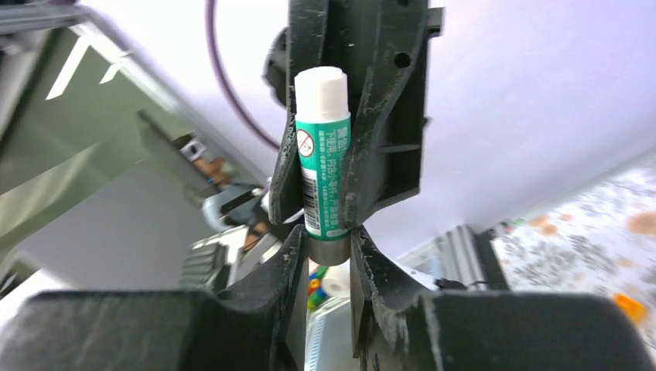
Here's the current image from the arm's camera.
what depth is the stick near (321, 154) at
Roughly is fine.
Looks like 11 centimetres.
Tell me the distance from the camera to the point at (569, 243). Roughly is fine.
58 centimetres, roughly.
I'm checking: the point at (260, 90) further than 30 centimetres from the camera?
yes
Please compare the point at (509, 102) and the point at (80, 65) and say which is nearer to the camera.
The point at (509, 102) is closest.
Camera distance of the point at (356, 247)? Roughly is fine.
I'd say 11 centimetres.
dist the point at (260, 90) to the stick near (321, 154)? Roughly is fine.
About 64 centimetres, straight-line.
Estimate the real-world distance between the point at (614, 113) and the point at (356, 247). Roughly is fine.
Best guess: 76 centimetres.
